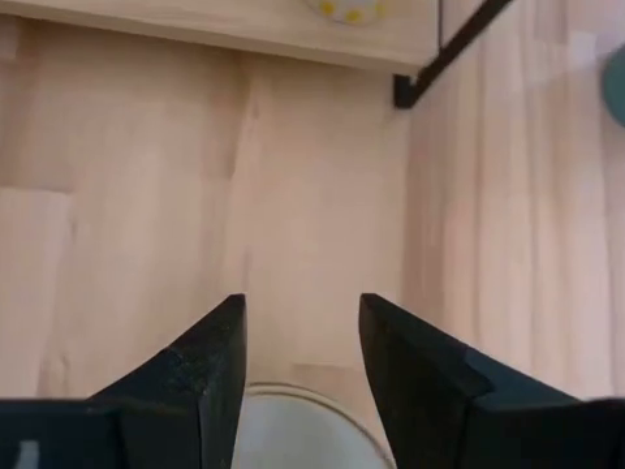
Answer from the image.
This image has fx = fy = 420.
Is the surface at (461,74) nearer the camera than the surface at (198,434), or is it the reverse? the surface at (198,434)
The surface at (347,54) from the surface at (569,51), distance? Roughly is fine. 19 cm
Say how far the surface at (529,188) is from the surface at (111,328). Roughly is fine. 28 cm
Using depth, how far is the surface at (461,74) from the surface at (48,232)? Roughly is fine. 28 cm
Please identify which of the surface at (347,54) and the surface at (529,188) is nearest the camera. the surface at (347,54)
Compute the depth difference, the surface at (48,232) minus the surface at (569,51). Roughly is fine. -10 cm
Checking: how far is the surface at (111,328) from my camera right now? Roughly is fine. 22 cm
